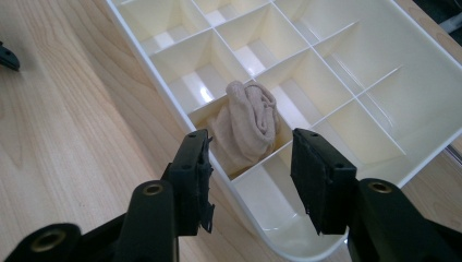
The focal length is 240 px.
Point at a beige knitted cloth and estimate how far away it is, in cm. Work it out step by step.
Location: (243, 128)
Opposite edges: (238, 81), (248, 166)
Size in pixels = sqrt((248 - 238)^2 + (166 - 81)^2) = 86 px
True size: about 6.0 cm
Depth = focal length * true size / size in pixels = 240 * 6.0 / 86 = 16.7 cm
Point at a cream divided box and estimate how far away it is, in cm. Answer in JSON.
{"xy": [361, 79], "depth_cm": 24.6}
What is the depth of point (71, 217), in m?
0.182
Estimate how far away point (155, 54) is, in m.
0.184
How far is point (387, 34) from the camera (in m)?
0.205
